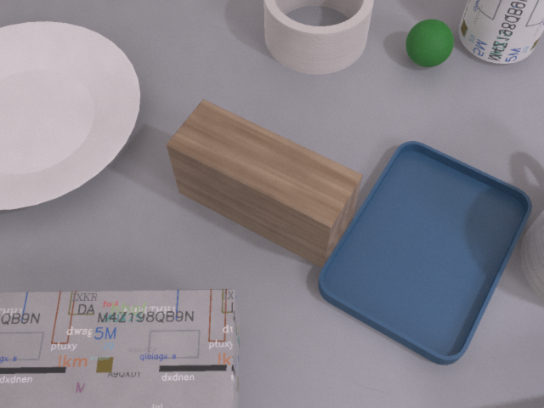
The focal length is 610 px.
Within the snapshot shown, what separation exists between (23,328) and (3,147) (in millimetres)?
189

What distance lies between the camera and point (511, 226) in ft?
1.479

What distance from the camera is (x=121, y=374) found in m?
0.343

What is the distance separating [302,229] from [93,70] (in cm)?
24.5

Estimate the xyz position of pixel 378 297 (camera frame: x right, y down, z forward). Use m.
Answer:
(0.074, 0.065, 0.424)

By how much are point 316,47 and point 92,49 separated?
0.193 metres

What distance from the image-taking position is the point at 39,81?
52.0 centimetres

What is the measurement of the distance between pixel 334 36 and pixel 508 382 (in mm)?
288

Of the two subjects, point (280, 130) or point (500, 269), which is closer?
point (500, 269)

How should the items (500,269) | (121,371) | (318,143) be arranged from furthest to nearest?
(318,143), (500,269), (121,371)

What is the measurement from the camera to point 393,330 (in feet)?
1.321

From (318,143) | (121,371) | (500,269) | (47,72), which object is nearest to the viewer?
(121,371)

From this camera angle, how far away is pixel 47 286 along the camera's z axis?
0.432 metres

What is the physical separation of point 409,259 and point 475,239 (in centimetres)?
5.3

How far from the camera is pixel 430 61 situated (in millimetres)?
509

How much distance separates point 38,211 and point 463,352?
32.2 cm

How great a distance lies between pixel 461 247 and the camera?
17.41 inches

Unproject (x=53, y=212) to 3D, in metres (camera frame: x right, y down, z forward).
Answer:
(-0.166, 0.006, 0.462)

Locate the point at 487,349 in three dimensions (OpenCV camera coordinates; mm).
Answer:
(145, 98, 408)

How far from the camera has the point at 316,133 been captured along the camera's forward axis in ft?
1.629

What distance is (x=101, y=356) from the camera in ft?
1.141

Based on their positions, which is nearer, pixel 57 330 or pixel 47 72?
pixel 57 330
